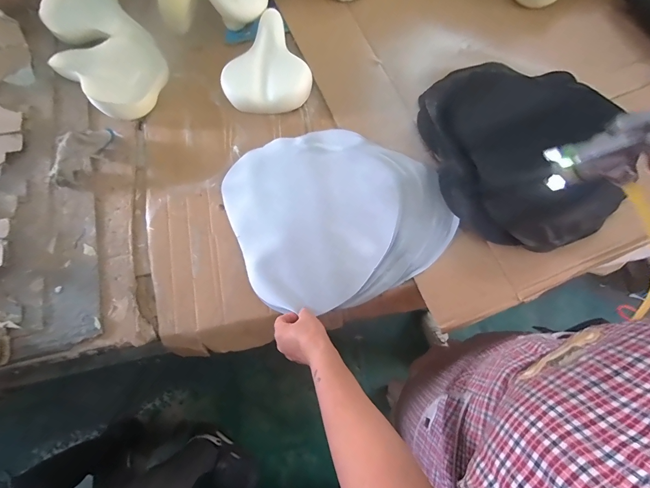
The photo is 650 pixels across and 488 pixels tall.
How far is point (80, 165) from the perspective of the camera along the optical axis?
2.218 ft

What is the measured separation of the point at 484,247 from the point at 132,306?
2.185ft

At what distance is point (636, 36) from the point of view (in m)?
0.700

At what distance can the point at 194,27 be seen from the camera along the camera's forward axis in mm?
742

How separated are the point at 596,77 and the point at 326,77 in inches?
24.40

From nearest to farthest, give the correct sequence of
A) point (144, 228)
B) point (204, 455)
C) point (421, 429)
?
1. point (421, 429)
2. point (144, 228)
3. point (204, 455)

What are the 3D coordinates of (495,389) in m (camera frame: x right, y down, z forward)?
(0.201, 0.171, 0.379)

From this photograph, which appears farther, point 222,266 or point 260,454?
point 260,454

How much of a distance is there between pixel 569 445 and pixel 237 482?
1087 millimetres

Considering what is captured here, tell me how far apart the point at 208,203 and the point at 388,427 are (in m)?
0.519

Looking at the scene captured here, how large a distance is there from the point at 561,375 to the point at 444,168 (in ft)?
1.357

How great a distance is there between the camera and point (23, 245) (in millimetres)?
619

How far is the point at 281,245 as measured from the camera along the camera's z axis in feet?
1.971

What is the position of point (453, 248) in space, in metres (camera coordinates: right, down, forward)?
(0.239, 0.008, 0.601)

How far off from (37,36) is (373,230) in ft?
3.013

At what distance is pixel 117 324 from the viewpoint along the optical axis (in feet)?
1.960

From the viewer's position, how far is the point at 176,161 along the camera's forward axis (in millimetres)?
685

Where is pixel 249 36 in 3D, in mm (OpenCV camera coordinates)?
(-182, -497, 772)

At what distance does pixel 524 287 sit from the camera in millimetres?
574

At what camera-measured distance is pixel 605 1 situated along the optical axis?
0.711 m

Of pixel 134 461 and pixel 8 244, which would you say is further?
pixel 134 461

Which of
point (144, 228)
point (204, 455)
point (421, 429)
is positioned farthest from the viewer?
point (204, 455)

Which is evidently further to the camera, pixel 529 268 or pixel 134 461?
pixel 134 461
